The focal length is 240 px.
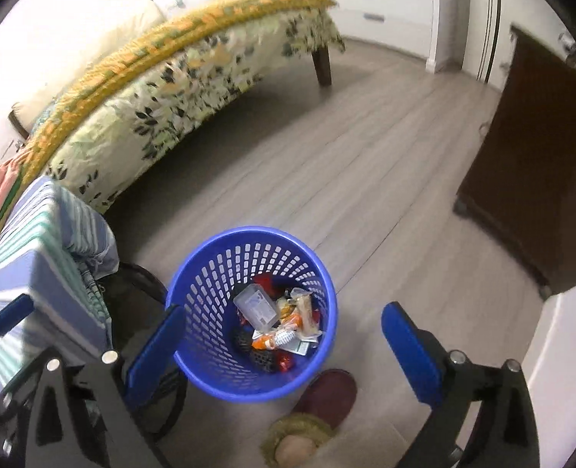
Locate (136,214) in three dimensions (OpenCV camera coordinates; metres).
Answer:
(-0.584, -0.080, 0.777)

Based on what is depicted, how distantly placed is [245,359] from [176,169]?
0.75 m

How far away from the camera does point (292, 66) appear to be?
113.3 cm

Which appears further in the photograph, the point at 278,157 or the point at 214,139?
the point at 214,139

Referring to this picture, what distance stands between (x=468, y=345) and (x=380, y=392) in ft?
0.82

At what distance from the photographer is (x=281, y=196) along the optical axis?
0.69 m

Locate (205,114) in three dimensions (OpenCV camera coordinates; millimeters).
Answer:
(-256, -377, 642)

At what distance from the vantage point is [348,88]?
947 mm

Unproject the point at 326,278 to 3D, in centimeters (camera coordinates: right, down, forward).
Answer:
(5.0, 5.7, 29.9)

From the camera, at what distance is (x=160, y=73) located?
465 millimetres

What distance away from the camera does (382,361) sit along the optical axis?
1.455 feet

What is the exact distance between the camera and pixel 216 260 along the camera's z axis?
1.289 feet

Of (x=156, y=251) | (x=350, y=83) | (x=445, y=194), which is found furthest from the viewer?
(x=350, y=83)

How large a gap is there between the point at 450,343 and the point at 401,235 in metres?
0.31

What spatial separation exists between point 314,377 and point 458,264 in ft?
1.51

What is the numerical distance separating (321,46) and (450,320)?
3.464 feet

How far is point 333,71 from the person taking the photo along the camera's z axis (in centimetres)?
105.5

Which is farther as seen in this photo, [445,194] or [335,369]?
[445,194]

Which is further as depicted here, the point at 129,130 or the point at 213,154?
the point at 213,154

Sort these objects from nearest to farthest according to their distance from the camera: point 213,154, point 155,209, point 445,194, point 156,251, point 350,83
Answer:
point 445,194 → point 156,251 → point 155,209 → point 213,154 → point 350,83

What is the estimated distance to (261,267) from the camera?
0.47m

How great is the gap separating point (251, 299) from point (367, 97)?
38.08 inches

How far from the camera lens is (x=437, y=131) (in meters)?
0.73
